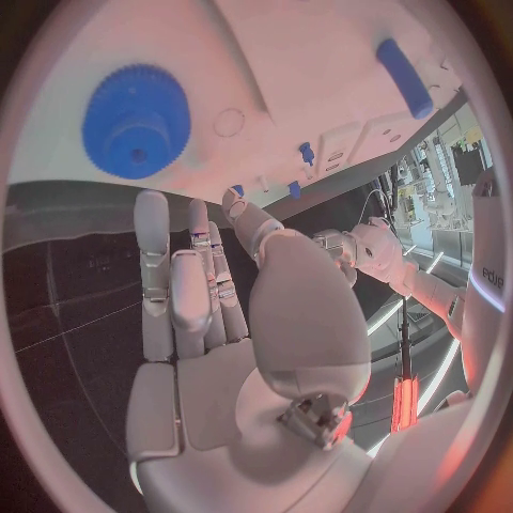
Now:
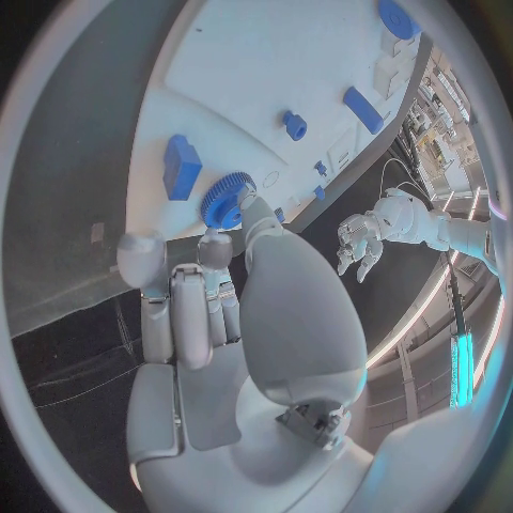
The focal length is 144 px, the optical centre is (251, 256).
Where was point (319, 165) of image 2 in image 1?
[305, 147]
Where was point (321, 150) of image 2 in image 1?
[317, 126]
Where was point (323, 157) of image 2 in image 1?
[314, 140]
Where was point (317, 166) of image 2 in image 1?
[304, 148]
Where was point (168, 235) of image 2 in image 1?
[54, 170]
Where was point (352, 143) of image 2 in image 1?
[351, 145]
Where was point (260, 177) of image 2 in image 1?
[213, 110]
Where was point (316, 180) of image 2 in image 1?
[296, 170]
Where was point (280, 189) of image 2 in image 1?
[246, 155]
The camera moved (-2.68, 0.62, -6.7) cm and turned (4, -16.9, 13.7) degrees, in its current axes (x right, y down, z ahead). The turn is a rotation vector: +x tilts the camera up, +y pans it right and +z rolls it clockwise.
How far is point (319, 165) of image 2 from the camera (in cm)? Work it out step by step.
Same point in image 1: (305, 147)
Lens distortion: too large to triangulate
Depth ≈ 19.5 cm
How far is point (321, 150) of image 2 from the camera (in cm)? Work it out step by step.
Same point in image 1: (317, 126)
Lens distortion: too large to triangulate
Depth ≈ 16.7 cm
